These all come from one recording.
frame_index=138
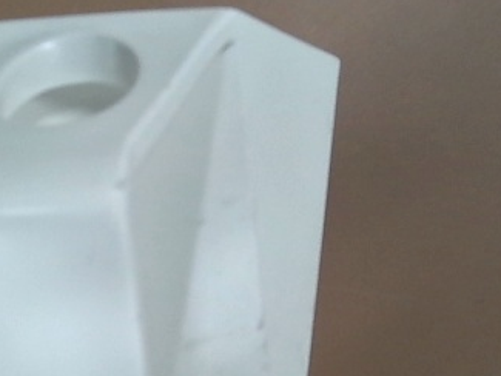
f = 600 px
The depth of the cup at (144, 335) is 0.089 meters.
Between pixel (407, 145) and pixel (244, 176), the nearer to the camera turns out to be pixel (244, 176).
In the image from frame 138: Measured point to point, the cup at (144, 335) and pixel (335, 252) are 0.388 meters apart.
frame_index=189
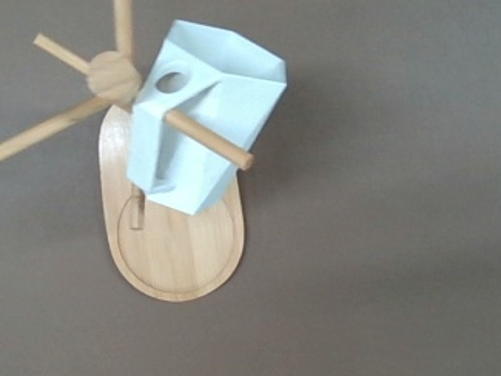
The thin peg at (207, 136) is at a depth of 0.327 meters.
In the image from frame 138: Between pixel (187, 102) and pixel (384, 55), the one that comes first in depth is pixel (187, 102).
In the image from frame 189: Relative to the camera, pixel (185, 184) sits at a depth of 0.390 meters.
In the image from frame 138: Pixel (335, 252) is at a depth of 0.467 meters.
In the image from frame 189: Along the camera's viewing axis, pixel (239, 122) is 0.345 meters out.
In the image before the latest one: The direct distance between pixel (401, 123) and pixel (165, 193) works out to 0.417 meters.
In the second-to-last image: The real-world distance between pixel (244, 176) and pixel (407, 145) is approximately 0.393 meters.
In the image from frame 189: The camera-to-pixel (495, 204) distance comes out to 0.625 meters.
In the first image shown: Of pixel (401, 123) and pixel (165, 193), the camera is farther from pixel (401, 123).
